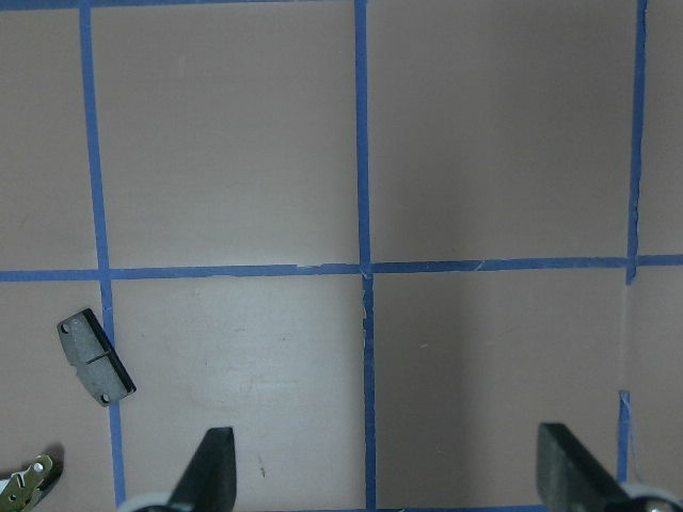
Q: Pixel (483,222) — depth (centimetres)? Number only.
A: 44.9
Q: Judging from the image, how far is pixel (633,479) from pixel (483,222) (centimetres)? Number only.
A: 28.9
Q: How far does pixel (396,88) lie from the point of view of this shot (centimetres)? Number only.
A: 43.7
Q: What depth would a depth sensor at the camera report for pixel (633,479) (centimetres)? Number only.
A: 47.4
